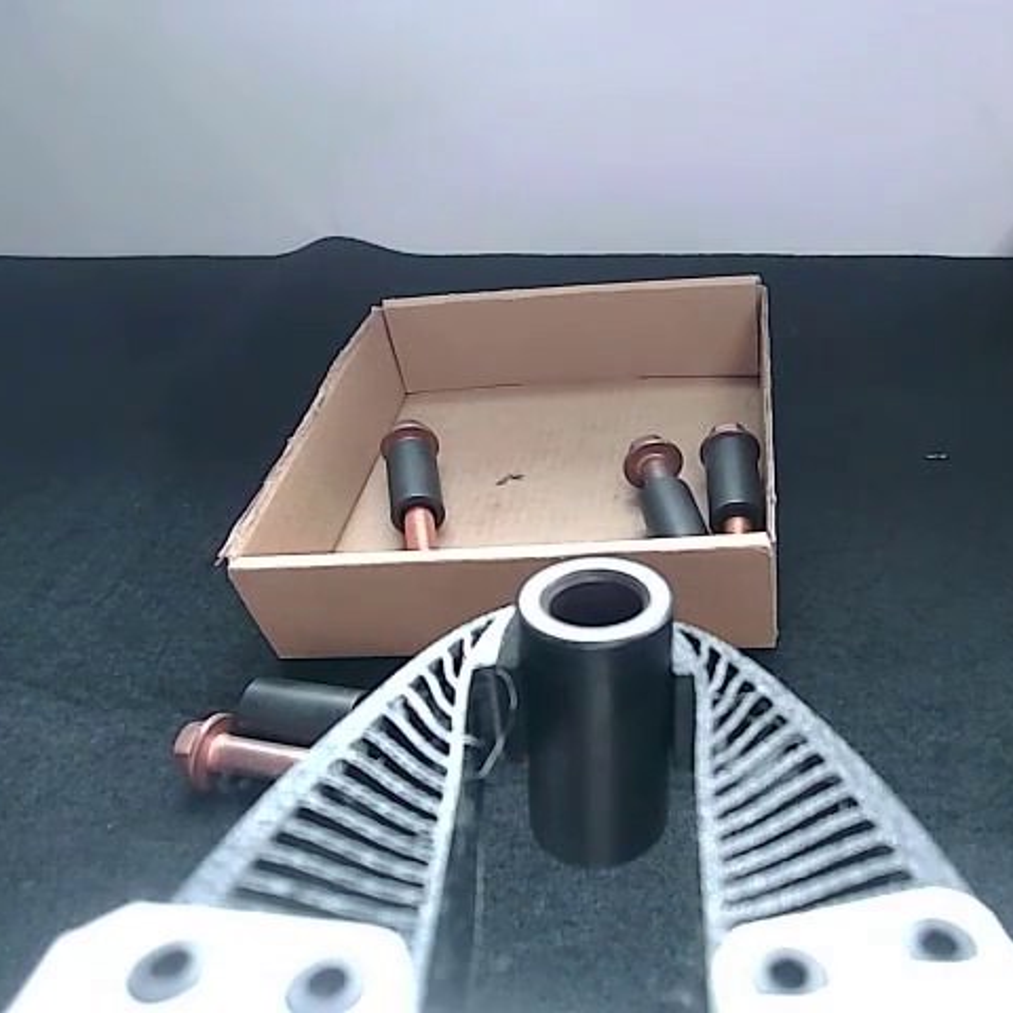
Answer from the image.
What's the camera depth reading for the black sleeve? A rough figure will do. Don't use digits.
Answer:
Twelve centimetres.
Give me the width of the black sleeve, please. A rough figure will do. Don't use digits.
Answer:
Two centimetres.
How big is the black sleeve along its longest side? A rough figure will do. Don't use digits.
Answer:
Four centimetres.
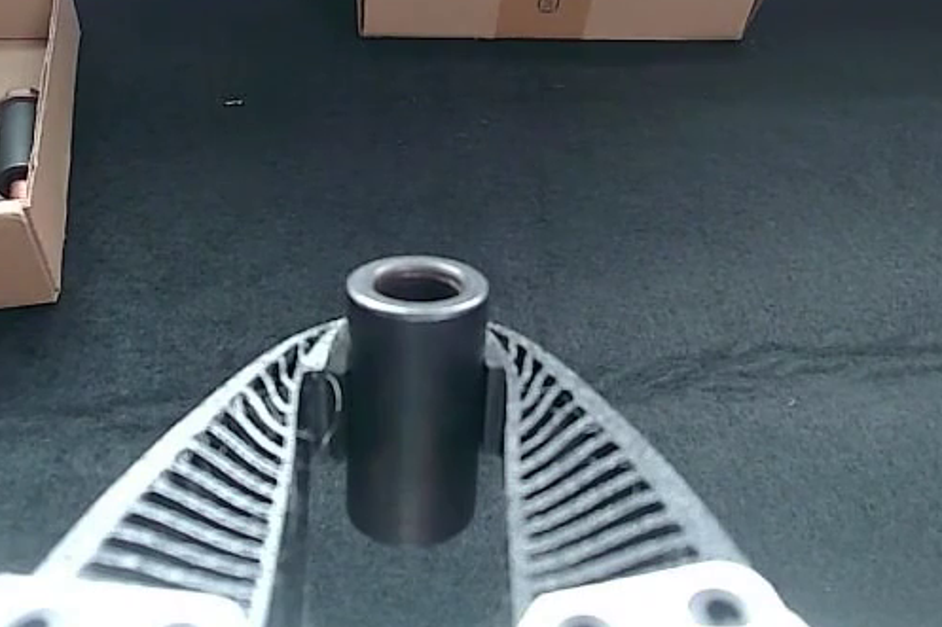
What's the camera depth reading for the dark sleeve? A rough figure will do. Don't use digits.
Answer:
Twelve centimetres.
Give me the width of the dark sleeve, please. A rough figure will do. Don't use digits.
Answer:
Two centimetres.
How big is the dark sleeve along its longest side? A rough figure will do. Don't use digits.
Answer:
Four centimetres.
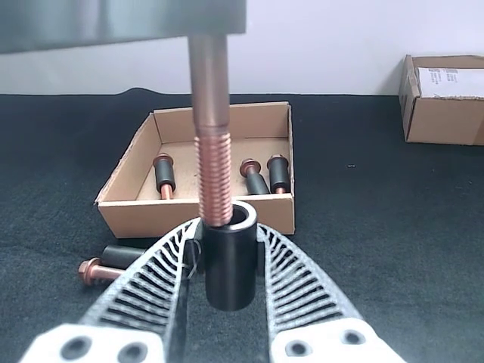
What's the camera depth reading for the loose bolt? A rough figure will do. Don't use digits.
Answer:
Twenty-six centimetres.
